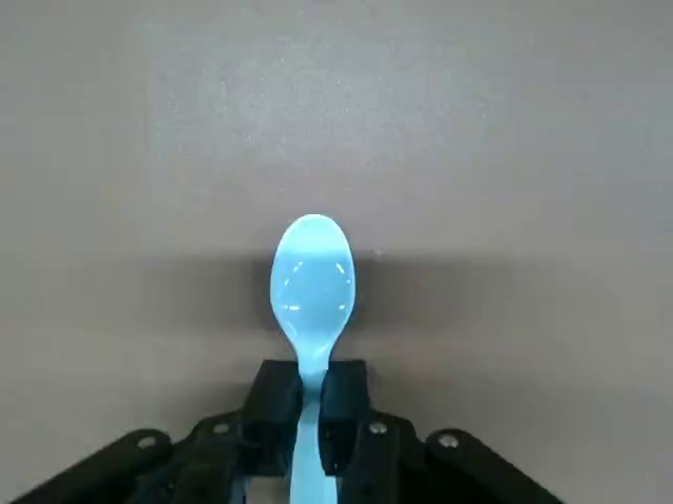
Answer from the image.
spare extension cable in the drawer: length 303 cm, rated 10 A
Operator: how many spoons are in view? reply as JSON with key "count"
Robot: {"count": 1}
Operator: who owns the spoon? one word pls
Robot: Unknown
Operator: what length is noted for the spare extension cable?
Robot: 303 cm
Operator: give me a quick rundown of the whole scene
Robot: A black two-jaw gripper comes in from the bottom edge with a light blue spoon held between its jaws, bowl pointing up in the frame. Behind it is a plain greyish-beige surface with a soft dark shadow band across it, and nothing else is on it.
Operator: How far into the scene is the blue spoon @ 313,284, counting from the camera (cm)? Tell me briefly.
Robot: 14.5 cm or so.
